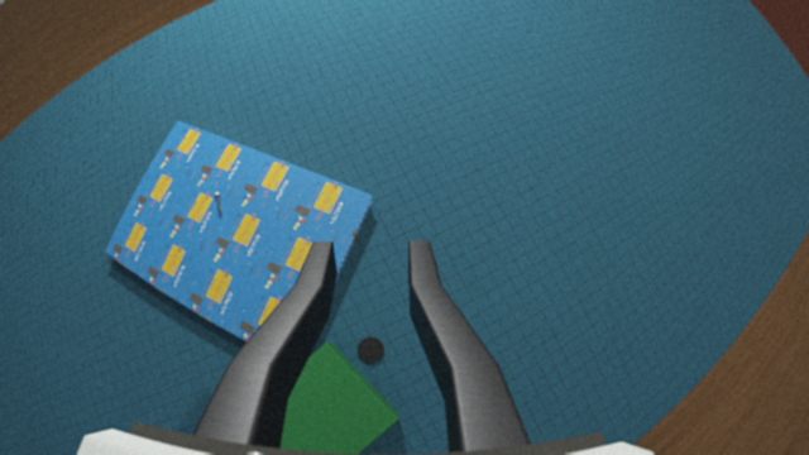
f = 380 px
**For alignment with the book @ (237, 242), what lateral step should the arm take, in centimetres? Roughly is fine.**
Approximately 13 centimetres left.

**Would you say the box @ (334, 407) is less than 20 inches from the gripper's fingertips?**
yes

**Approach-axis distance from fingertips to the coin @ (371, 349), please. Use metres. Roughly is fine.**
It's 0.08 metres.

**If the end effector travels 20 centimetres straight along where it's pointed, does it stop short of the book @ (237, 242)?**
no

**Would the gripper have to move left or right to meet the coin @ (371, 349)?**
left

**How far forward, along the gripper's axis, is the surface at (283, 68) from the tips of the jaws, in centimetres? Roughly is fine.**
The surface at (283, 68) is 30 centimetres ahead.

